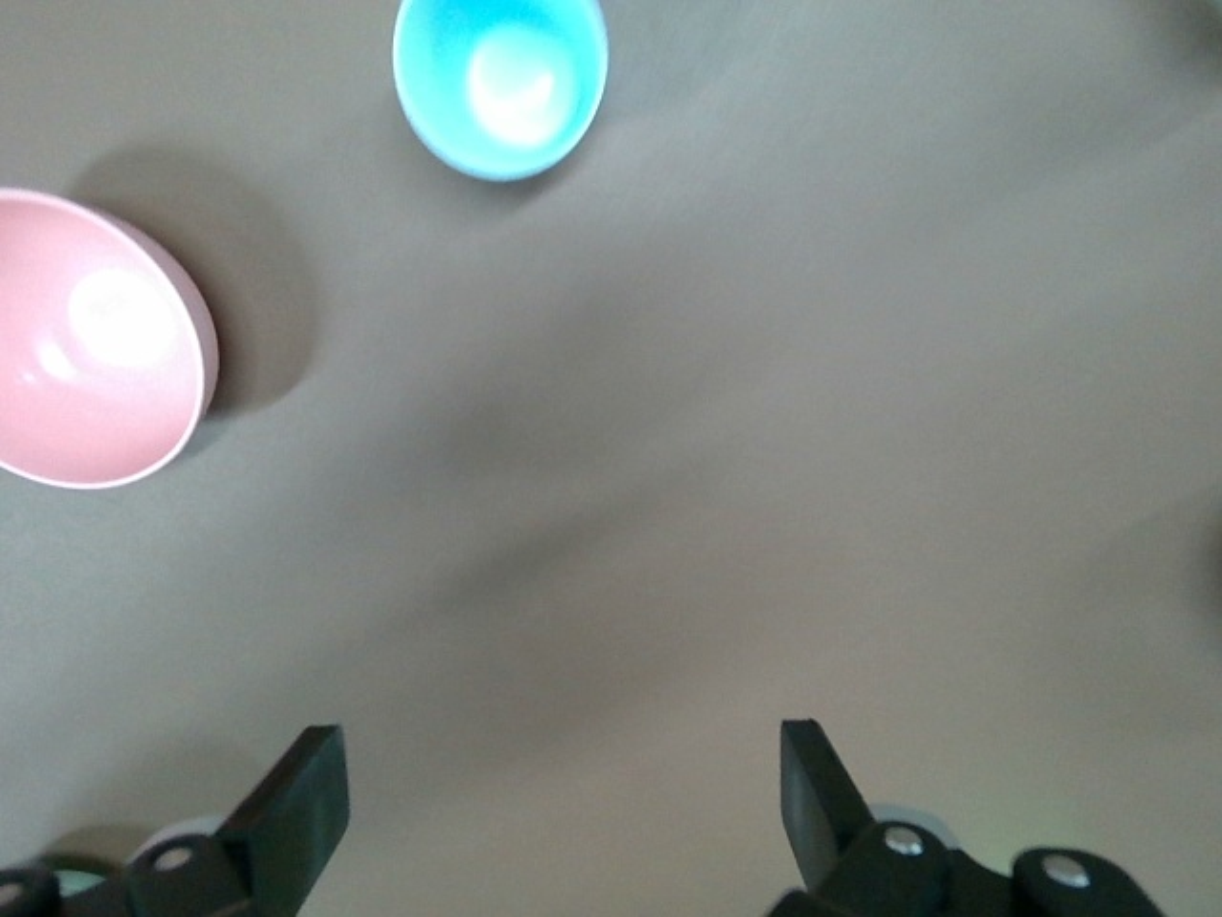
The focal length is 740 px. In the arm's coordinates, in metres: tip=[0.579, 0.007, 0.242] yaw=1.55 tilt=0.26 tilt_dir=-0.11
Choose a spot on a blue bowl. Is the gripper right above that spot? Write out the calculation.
Blue bowl: pixel (499, 77)
Where the gripper would land: (600, 405)
Offset right in the picture: about -0.043 m
Offset up in the picture: about 0.157 m
Picture right, in the arm's axes = (cos(yaw), sin(yaw)) = (cos(1.55), sin(1.55)) = (0.021, 1.000)
Picture up, in the arm's axes = (-sin(yaw), cos(yaw)) = (-1.000, 0.021)
Move = offset right * picture right + offset up * picture up = -0.043 * (0.021, 1.000) + 0.157 * (-1.000, 0.021) = (-0.158, -0.040) m
Target = tip + move = (0.579, 0.007) + (-0.158, -0.040) = (0.421, -0.033) m
Length of the move = sqrt((-0.158)^2 + (-0.040)^2) = 0.163 m
Lined up (within 0.02 m)? 0.163 >= 0.02, so no
